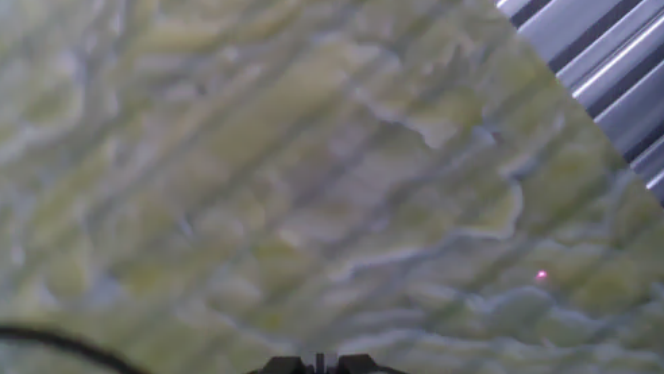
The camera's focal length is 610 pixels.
How far does pixel column 624, row 334 lie from the point of view of this shot (inches)? Roughly is fine. Digits only.

16

how about pixel column 381, row 313, is it farther than 7 inches from the camera

Yes.

Is pixel column 68, row 246 less than 6 inches out from the lens?

No.

What distance is pixel column 154, row 350 from the camera at (inches)? Roughly is fine. Digits only.

15

